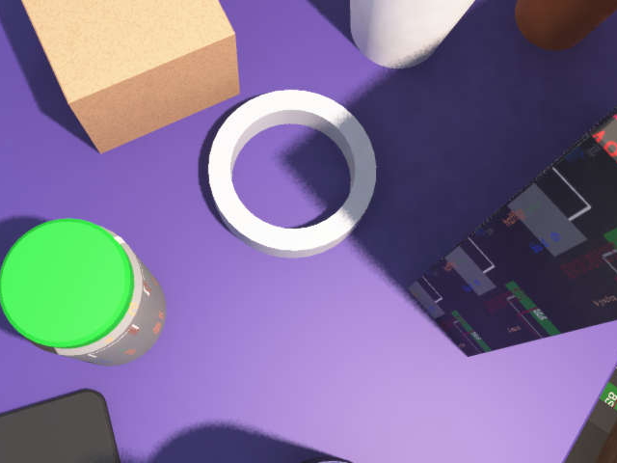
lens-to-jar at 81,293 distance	13.3 inches
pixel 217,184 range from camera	17.8 inches
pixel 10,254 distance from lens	13.4 inches
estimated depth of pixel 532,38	19.9 inches
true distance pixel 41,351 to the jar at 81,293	5.1 inches
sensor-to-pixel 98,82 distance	15.7 inches
